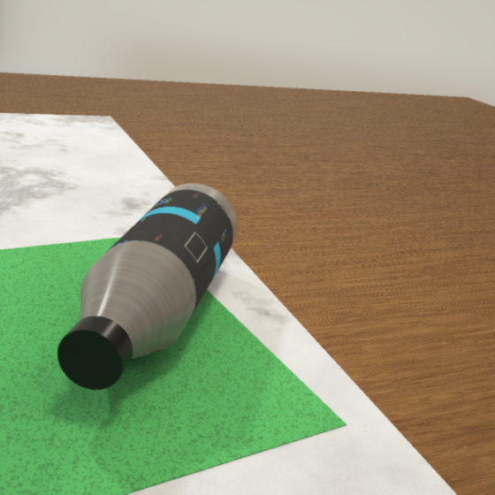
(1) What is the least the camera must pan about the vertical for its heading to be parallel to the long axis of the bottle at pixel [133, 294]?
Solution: Approximately 8°.
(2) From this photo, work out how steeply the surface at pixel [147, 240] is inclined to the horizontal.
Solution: Approximately 2°.
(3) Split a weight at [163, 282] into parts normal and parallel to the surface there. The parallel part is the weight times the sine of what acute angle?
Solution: Approximately 45°.
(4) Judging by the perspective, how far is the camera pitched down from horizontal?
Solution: Approximately 23°.
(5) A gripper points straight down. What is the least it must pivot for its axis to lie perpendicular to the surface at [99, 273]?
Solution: Approximately 44°.
